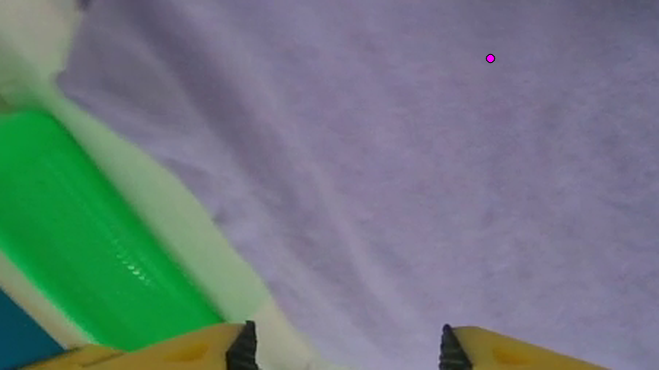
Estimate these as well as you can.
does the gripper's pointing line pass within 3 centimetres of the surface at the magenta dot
No
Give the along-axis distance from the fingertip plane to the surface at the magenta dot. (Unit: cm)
7.3 centimetres ahead.
